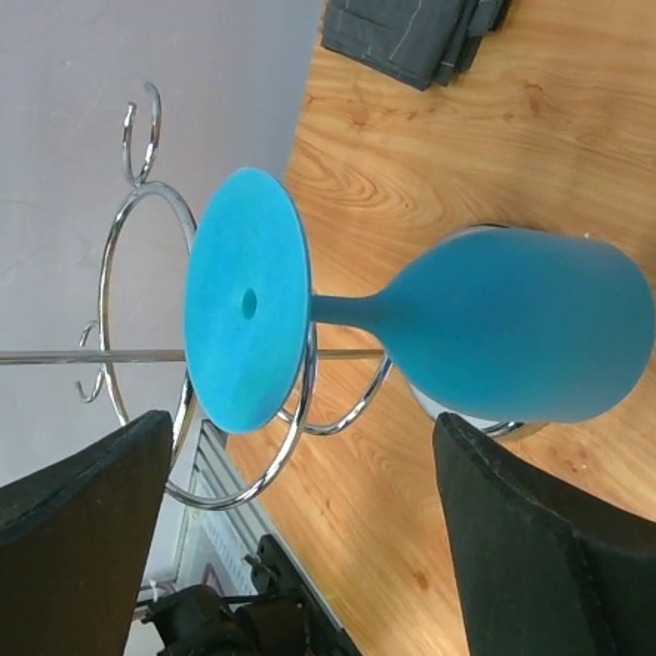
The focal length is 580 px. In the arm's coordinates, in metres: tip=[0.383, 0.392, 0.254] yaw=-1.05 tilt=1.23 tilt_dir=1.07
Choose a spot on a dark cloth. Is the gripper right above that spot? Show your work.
Dark cloth: at (421, 43)
Spot straight below the gripper: (593, 414)
Offset right in the image ≈ -0.153 m
Offset up in the image ≈ 0.250 m
Image right, in the arm's axes = (cos(yaw), sin(yaw)) = (cos(-1.05), sin(-1.05)) = (0.498, -0.867)
Image up, in the arm's axes = (-sin(yaw), cos(yaw)) = (0.867, 0.498)
Move = offset right · image right + offset up · image up = -0.153 · (0.498, -0.867) + 0.250 · (0.867, 0.498) = (0.141, 0.257) m
Target = tip + move = (0.383, 0.392) + (0.141, 0.257) = (0.524, 0.649) m
Length of the move = √(0.141² + 0.257²) = 0.293 m
Lined up (within 0.02 m)? 0.293 ≥ 0.02, so no
